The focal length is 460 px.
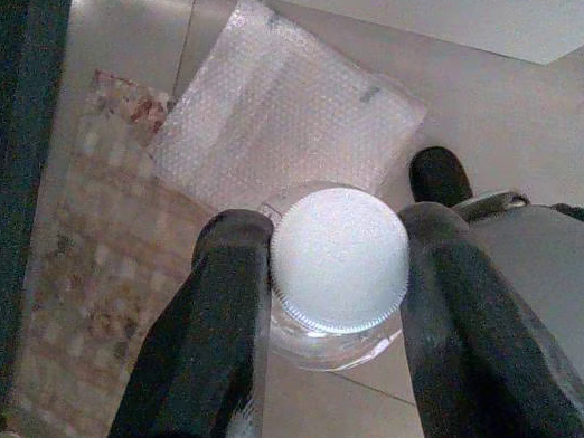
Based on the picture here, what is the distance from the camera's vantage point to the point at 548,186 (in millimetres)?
588

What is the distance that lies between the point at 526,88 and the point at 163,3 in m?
0.521

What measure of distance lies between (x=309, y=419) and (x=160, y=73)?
0.579m

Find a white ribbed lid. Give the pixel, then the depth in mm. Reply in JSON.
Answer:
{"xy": [339, 259], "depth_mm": 87}

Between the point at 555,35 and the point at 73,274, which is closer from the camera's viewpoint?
the point at 555,35

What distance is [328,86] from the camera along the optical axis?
60.8 cm

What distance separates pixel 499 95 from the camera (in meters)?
0.577

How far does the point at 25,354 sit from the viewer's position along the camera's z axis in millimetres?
843

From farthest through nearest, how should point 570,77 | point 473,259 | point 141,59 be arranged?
point 141,59 > point 570,77 > point 473,259

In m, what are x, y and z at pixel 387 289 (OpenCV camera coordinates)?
(0.018, 0.013, 0.087)

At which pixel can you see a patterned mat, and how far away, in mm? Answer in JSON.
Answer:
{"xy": [99, 304], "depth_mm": 783}

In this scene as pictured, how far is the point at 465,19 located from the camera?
0.477m

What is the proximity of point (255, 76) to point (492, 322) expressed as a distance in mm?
611

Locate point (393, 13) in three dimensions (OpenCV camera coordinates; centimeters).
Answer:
(11.9, -24.2, 52.5)

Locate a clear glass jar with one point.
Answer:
[332,342]

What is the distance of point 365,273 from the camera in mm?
86

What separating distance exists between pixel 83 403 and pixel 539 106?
2.866 feet

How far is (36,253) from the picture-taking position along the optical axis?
2.630ft

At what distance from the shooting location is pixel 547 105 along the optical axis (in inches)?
22.39

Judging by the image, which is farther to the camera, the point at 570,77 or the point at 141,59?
the point at 141,59
